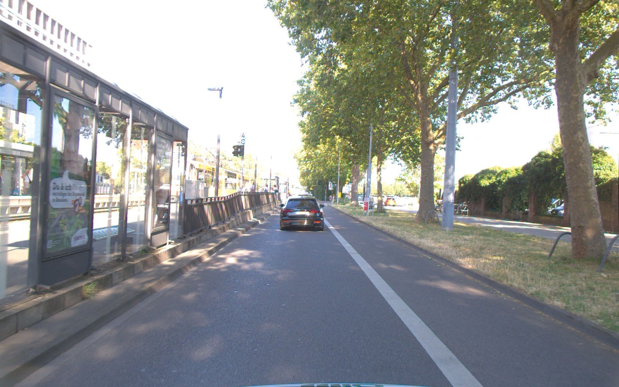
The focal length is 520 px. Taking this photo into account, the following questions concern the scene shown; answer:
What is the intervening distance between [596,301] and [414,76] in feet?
68.9

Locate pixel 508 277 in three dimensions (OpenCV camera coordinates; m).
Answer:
(3.29, 1.41, 8.80)

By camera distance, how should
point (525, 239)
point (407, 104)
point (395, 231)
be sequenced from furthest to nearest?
point (407, 104)
point (395, 231)
point (525, 239)

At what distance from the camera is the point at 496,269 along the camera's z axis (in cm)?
976

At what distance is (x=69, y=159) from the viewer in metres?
6.28

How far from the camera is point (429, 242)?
15427 millimetres

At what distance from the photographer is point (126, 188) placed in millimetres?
8332

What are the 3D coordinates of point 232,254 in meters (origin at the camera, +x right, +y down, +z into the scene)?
(-1.98, 1.49, 12.59)

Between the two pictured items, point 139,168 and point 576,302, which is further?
point 139,168

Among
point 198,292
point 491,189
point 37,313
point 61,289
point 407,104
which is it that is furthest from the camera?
point 491,189

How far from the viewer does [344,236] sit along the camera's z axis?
61.5 ft

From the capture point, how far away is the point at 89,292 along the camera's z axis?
6550 millimetres

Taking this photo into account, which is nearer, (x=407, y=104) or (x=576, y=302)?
(x=576, y=302)

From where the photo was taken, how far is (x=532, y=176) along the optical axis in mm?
33933

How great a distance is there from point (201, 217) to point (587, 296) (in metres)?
10.0

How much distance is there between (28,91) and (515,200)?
120 feet

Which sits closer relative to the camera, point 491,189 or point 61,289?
point 61,289

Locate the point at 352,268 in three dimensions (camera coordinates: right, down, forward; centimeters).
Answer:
(78, 152, 1062)

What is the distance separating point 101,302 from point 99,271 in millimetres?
1007

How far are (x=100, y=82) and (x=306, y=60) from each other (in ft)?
20.5

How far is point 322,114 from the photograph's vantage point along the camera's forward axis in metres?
42.3

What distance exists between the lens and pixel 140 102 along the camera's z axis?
28.8ft

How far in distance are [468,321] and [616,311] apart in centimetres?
197
